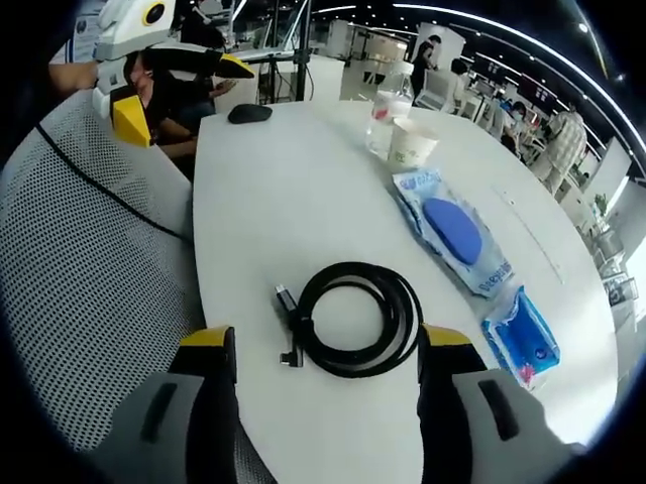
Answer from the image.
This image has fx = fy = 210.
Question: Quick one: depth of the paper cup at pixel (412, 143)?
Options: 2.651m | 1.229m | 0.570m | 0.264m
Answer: 0.264m

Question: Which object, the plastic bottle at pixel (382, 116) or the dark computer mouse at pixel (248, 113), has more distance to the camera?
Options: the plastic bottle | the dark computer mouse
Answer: the dark computer mouse

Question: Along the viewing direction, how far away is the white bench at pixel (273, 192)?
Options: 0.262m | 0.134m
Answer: 0.262m

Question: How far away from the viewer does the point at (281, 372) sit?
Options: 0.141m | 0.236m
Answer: 0.141m

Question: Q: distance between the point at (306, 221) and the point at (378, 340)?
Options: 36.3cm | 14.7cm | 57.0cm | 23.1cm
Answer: 14.7cm

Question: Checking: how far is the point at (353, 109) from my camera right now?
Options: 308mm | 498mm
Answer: 498mm

